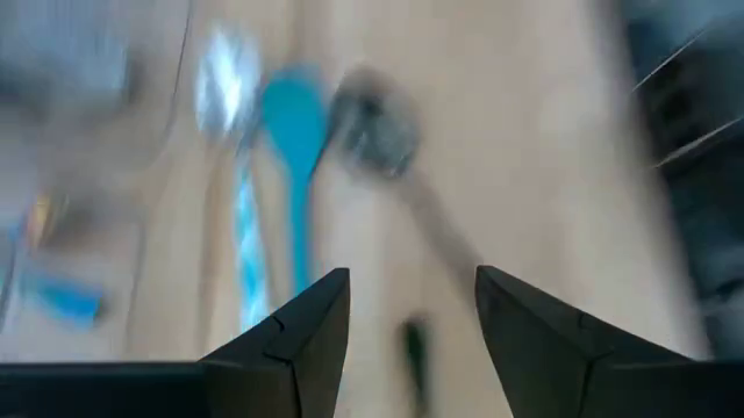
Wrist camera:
the teal utensil at (x=293, y=108) position wrt fingertips = 5.7 centimeters to the left, then 3.9 centimeters up, then 12.3 centimeters forward
